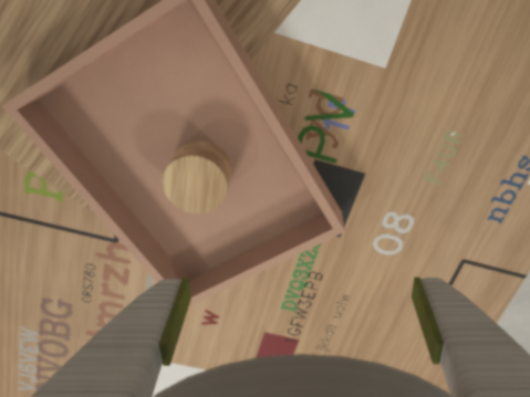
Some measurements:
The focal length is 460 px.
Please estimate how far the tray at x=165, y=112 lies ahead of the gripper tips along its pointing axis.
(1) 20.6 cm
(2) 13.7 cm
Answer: (2) 13.7 cm
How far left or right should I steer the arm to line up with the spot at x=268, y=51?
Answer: 1.8 cm to the left
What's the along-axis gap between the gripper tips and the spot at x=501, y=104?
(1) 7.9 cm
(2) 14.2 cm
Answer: (2) 14.2 cm
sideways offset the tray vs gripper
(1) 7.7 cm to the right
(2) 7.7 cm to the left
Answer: (2) 7.7 cm to the left
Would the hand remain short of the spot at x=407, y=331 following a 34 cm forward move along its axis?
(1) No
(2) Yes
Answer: (1) No
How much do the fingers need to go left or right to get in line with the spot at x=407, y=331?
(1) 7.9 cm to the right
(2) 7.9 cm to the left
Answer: (1) 7.9 cm to the right
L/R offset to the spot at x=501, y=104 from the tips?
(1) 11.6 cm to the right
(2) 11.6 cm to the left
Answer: (1) 11.6 cm to the right
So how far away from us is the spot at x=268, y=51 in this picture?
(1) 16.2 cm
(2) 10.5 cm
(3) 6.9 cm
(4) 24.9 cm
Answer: (4) 24.9 cm
